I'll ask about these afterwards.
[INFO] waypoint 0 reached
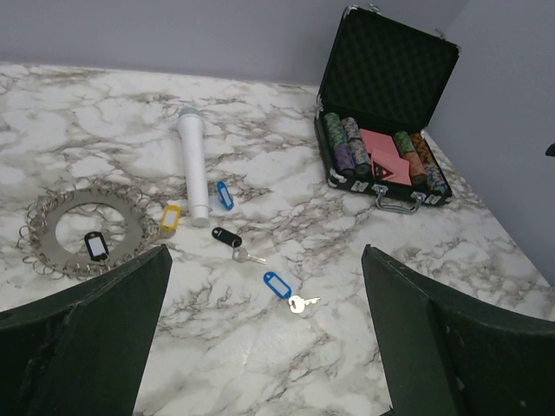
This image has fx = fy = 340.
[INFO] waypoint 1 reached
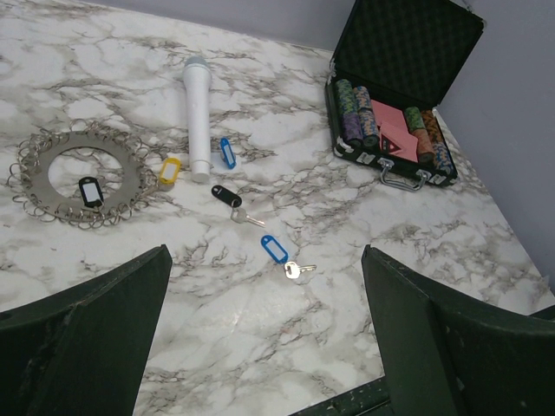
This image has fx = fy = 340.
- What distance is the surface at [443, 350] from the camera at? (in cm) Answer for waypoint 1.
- Somewhere near 7.7 cm.
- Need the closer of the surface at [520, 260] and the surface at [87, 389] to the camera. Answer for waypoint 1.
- Going with the surface at [87, 389].
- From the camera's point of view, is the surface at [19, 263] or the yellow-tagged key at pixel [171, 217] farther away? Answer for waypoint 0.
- That would be the yellow-tagged key at pixel [171, 217].
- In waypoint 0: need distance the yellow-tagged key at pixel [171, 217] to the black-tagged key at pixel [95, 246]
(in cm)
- Approximately 10.8 cm.
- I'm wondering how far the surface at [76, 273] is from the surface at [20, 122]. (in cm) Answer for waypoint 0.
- Roughly 28.0 cm.
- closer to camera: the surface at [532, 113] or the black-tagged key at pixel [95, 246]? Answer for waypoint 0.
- That's the black-tagged key at pixel [95, 246].
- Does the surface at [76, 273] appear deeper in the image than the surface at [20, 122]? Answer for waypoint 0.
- no
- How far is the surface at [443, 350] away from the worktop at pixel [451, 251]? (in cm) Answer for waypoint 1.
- Looks like 64.3 cm.
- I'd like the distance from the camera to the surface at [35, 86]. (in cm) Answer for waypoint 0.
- 57.2 cm from the camera.
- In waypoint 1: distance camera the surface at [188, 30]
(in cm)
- I'd say 66.5 cm.
